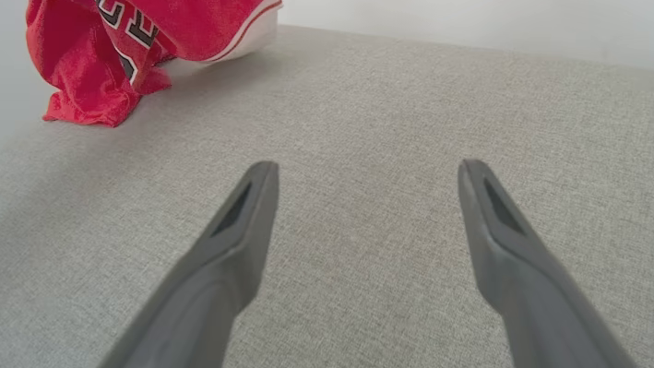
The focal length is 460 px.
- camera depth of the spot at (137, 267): 27.2cm
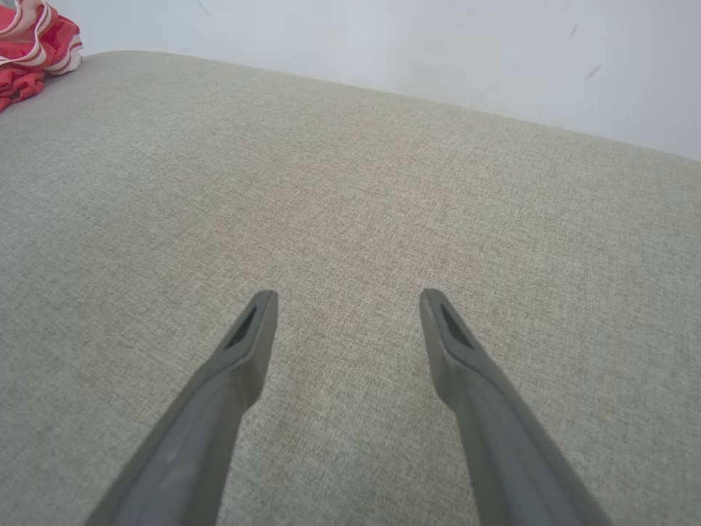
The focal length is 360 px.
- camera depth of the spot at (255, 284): 15.8cm
